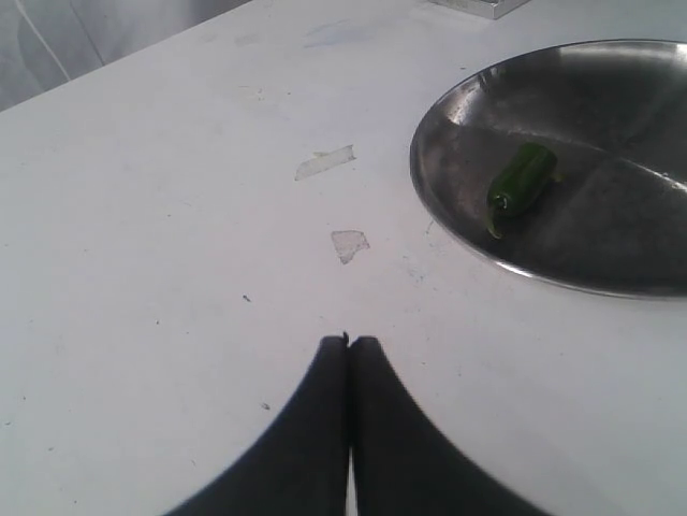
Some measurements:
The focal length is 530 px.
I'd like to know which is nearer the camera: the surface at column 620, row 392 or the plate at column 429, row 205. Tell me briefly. The surface at column 620, row 392.
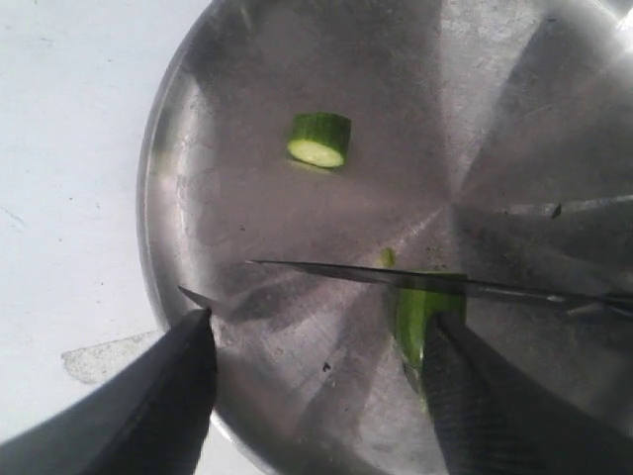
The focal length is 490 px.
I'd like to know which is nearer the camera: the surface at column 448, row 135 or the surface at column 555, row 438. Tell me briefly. The surface at column 555, row 438.
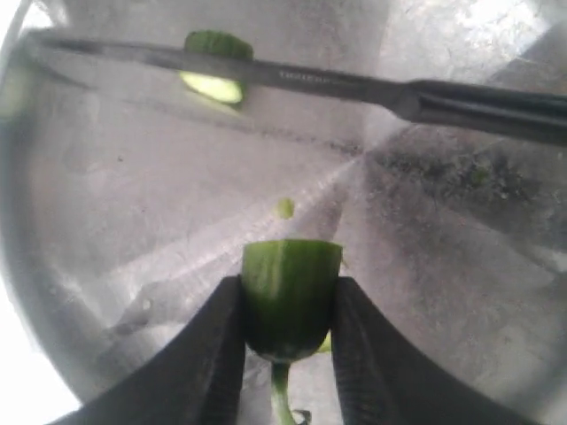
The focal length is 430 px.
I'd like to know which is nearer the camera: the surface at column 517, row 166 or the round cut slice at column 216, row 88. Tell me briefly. The round cut slice at column 216, row 88.
